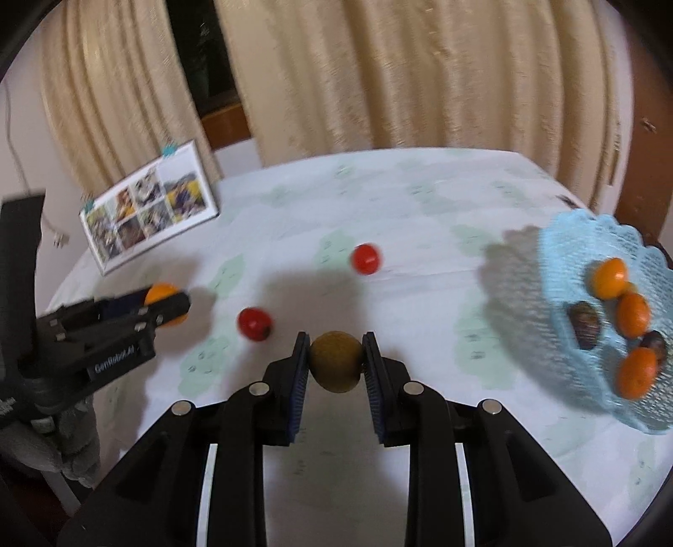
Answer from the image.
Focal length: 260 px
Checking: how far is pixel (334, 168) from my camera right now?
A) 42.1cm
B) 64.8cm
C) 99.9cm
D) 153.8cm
A) 42.1cm
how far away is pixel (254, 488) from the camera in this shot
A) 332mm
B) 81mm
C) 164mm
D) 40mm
D) 40mm
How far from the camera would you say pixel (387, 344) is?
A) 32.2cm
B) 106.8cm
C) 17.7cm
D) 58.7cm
C) 17.7cm
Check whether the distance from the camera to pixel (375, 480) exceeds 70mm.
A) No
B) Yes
B) Yes
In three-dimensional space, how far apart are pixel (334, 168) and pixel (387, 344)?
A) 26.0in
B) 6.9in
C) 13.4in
C) 13.4in
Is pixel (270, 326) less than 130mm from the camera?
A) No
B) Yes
A) No
